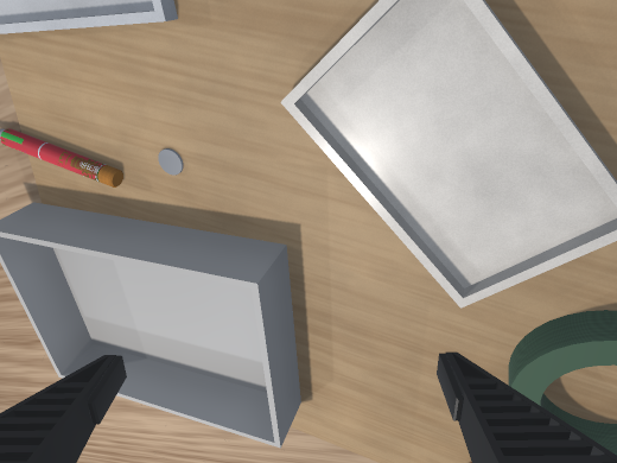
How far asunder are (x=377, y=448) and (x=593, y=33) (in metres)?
0.341

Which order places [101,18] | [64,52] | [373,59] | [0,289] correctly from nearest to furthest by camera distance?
1. [373,59]
2. [101,18]
3. [64,52]
4. [0,289]

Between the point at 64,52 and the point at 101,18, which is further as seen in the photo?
the point at 64,52

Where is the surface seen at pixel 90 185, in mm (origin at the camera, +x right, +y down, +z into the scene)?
(-165, -35, 336)

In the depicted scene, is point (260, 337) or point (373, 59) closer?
point (373, 59)

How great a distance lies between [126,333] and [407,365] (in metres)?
0.265

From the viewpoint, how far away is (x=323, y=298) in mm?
310

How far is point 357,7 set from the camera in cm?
20.5

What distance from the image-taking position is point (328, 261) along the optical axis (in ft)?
0.954

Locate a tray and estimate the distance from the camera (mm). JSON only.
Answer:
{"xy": [459, 138], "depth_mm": 216}

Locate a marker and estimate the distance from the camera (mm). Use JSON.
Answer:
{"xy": [58, 156], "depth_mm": 314}

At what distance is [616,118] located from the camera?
18.9cm

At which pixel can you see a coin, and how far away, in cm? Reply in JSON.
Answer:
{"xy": [170, 162], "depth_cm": 29.3}

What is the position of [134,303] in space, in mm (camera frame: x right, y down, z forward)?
(-152, 63, 389)

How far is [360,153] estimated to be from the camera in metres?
0.239

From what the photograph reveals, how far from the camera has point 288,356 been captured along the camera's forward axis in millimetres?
334

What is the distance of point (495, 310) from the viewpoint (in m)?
0.263

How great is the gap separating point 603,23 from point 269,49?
15.3 centimetres

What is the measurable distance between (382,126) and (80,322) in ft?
1.182

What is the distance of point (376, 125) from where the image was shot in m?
0.228
